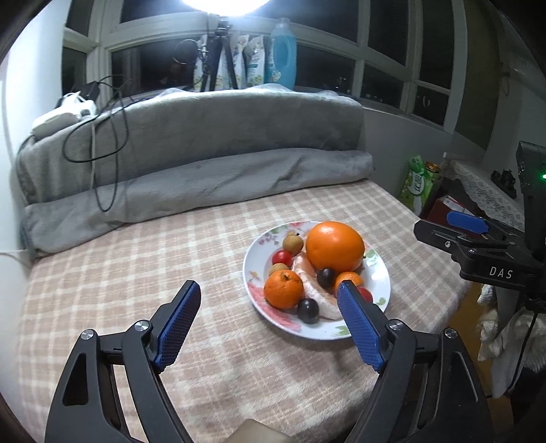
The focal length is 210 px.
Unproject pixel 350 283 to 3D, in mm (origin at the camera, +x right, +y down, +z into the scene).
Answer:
(47, 33, 112)

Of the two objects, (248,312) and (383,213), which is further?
(383,213)

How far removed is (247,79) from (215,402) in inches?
34.41

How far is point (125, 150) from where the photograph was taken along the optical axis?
291 millimetres

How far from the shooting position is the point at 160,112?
11.13 inches

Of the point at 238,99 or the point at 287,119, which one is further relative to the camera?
the point at 287,119

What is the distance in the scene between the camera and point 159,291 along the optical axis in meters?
0.231

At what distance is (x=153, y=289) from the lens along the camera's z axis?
9.15 inches

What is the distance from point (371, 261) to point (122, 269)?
13.77 inches

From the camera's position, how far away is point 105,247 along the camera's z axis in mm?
273

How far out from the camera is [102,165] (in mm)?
282

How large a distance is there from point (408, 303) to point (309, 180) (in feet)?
1.021

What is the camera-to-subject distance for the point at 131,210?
0.307m

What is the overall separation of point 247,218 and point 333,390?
287mm

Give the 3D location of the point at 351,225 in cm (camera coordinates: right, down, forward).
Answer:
(14.9, -0.3, 35.8)

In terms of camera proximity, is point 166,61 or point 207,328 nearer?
point 207,328

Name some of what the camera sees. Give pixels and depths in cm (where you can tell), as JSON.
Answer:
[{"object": "floral plate", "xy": [381, 283], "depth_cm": 22.4}, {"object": "small mandarin", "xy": [351, 278]}, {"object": "checked cloth", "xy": [137, 273], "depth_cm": 24.8}]

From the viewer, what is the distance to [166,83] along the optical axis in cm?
79.8
